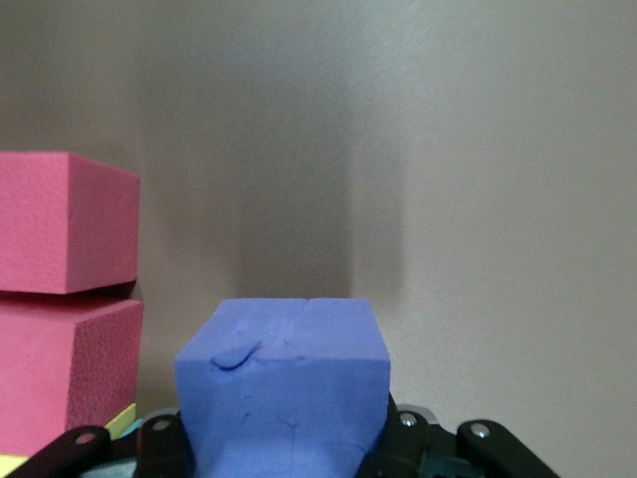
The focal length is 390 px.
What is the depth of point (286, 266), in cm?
21.8
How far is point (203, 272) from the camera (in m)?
0.220
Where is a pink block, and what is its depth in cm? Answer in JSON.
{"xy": [70, 208], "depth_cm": 16.2}
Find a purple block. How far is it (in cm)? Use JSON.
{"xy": [284, 377], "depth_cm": 10.7}
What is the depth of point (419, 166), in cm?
21.4
